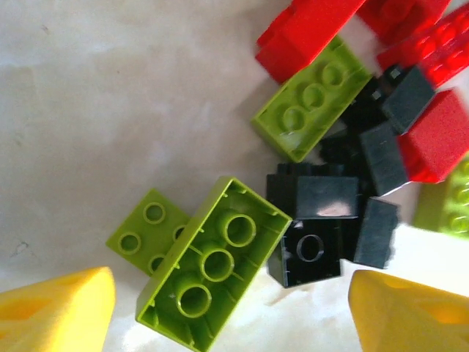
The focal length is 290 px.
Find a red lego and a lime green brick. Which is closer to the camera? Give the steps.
Red lego: at (435, 144), depth ≈ 14.1 cm
Lime green brick: at (189, 297), depth ≈ 11.6 cm
Comparison: 11.6 < 14.1
Answer: lime green brick
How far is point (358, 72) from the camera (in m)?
0.150
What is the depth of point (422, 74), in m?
0.138
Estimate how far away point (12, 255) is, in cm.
12.1
